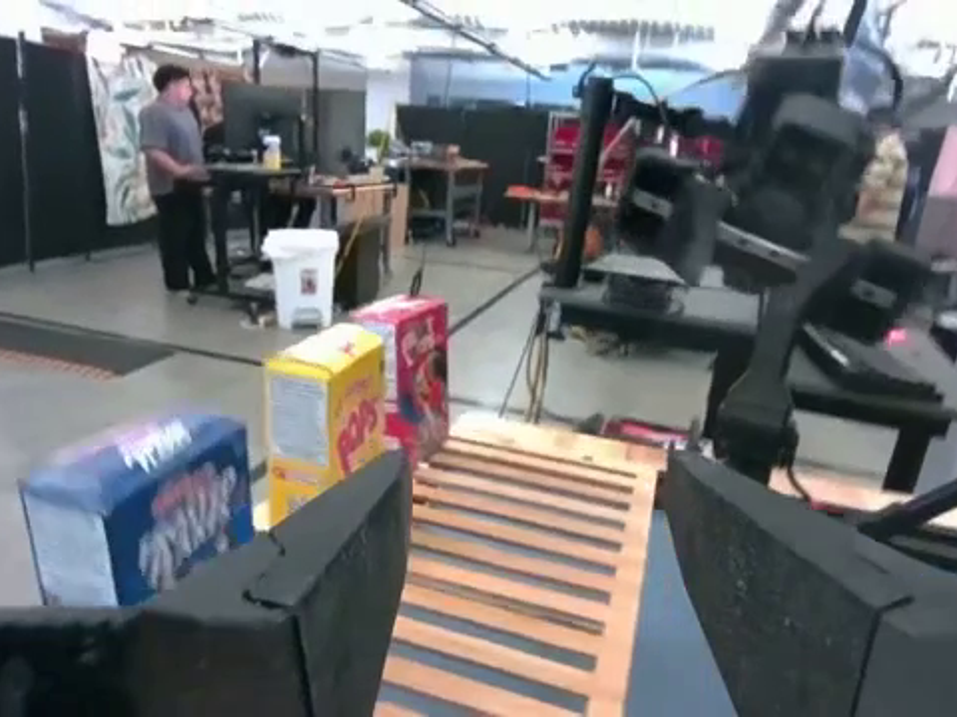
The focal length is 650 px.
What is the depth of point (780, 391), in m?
0.72
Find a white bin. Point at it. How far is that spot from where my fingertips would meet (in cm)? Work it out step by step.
Where the fingertips would meet: pixel (542, 477), depth ≈ 11.0 cm
White bin: pixel (300, 273), depth ≈ 420.5 cm
Ahead = object depth - fingertip depth = 420.5 - 11.0 = 409.5 cm
Right of the fingertips ≈ -119.7 cm
Down from the fingertips ≈ -61.1 cm
Straight-line distance = √(ahead² + right² + down²) = √(409.5² + (-119.7)² + (-61.1)²) = 431.0 cm
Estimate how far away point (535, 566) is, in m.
0.39
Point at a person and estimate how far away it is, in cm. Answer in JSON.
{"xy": [182, 170], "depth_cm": 413.9}
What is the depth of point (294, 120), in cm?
458.3
